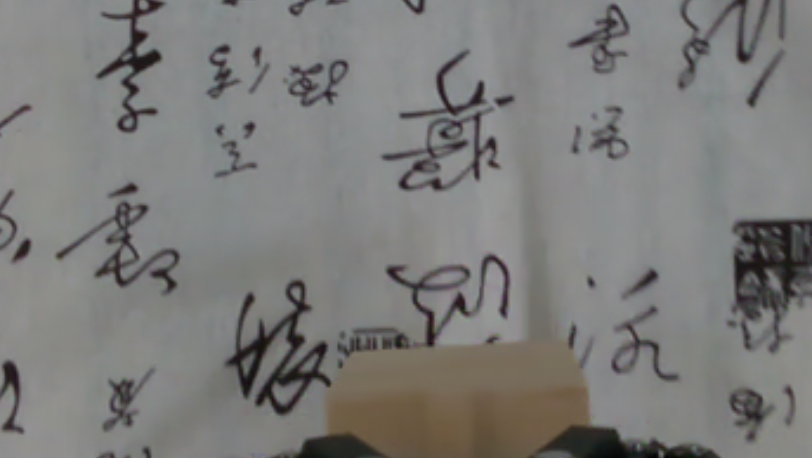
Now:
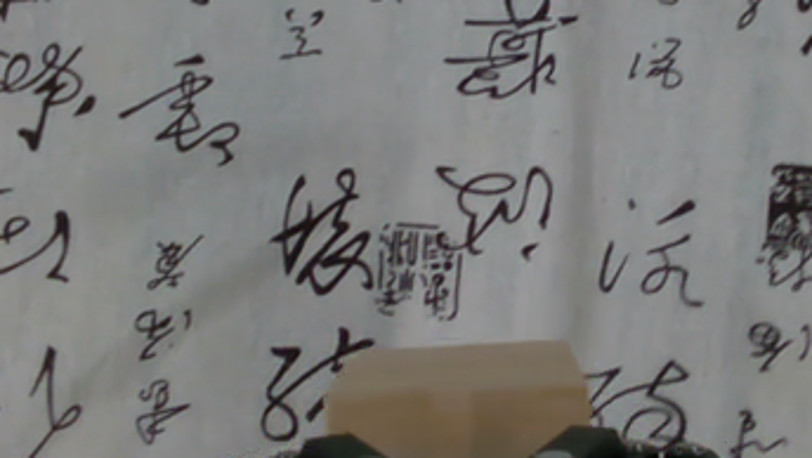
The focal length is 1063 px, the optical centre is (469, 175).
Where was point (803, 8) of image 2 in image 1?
[744, 59]
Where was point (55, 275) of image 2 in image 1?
[10, 426]
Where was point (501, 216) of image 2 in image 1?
[459, 309]
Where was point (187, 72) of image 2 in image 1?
[121, 202]
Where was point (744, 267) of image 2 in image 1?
[717, 334]
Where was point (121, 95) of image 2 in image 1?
[57, 235]
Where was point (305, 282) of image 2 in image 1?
[265, 403]
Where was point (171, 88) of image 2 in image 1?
[106, 221]
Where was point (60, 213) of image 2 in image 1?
[7, 363]
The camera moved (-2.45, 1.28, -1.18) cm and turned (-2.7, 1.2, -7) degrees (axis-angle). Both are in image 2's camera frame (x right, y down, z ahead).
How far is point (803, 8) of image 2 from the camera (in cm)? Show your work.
Match in image 1: (744, 59)
Lens distortion: small
With the camera's turn undone = (744, 59) rotated by (2.7, -1.2, 7) degrees = (737, 42)
Shift in x = 737 - 803 = -66 px
Pixels from centre = 737 - 469 = 268 px
Depth = (focal length * move right - pixels from centre * move ahead) / shift = (1063 * (-2.45) - 268 * (-1.18)) / (-66) = (-2604.35 - (-316.24)) / (-66) = -2288.11 / (-66) = 34.7 cm
